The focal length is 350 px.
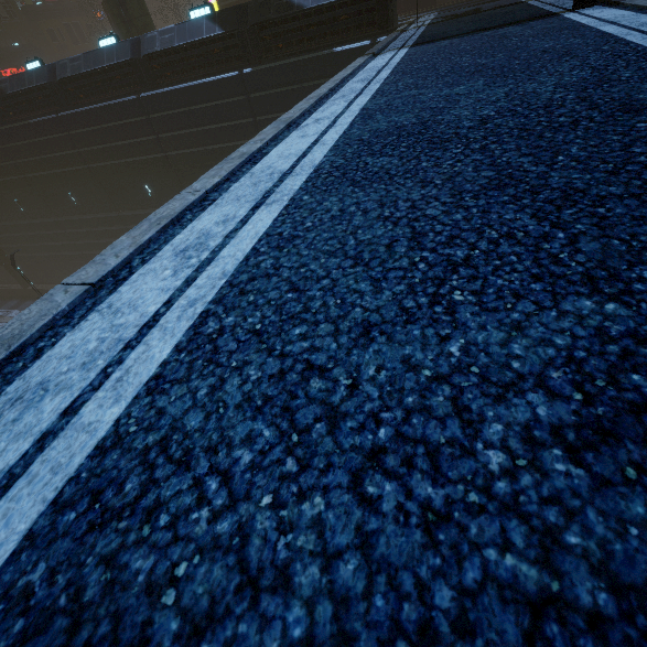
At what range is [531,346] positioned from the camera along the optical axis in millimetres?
1068

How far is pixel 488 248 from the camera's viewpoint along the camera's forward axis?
148 centimetres

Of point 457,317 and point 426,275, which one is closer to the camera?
point 457,317

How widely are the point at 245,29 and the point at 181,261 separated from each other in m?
17.6

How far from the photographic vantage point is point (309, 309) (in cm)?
142

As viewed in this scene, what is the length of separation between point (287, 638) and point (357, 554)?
194 mm

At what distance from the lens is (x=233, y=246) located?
6.54 feet

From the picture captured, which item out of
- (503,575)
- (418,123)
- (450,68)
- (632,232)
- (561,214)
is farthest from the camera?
(450,68)

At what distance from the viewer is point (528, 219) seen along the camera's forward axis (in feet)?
5.18

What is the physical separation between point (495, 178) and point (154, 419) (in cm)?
205

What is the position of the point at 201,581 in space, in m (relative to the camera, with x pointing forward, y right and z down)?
(0.79, -0.27, 0.56)

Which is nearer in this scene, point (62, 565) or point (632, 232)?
point (62, 565)

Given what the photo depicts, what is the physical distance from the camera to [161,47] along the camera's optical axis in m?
16.0

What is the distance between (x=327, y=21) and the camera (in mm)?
13745

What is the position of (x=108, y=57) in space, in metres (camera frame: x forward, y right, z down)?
(17.14, -10.67, -13.21)

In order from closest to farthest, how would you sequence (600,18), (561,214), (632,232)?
(632,232) < (561,214) < (600,18)

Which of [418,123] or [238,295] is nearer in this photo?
[238,295]

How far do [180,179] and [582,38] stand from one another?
2022 centimetres

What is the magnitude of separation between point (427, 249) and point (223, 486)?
122cm

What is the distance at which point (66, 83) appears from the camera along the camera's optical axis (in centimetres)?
1858

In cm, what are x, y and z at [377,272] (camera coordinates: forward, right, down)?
(151, 23, -22)

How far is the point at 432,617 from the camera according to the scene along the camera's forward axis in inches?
26.3

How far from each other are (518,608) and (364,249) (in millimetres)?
1354
